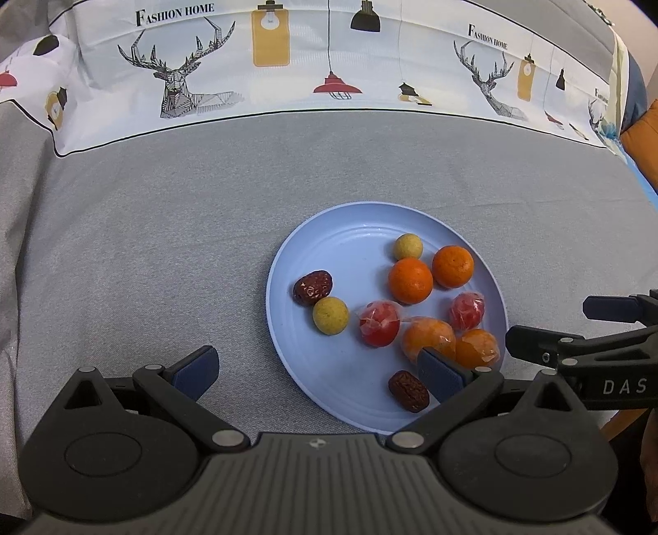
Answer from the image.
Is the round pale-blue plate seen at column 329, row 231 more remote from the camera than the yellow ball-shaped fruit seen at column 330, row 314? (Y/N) Y
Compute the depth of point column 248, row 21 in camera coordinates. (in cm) ~36.1 cm
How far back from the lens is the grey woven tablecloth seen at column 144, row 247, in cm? ~24.7 cm
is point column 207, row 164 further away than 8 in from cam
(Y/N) Y
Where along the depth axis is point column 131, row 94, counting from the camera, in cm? ~36.0 cm
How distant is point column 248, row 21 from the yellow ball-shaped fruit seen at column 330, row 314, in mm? ~479 mm
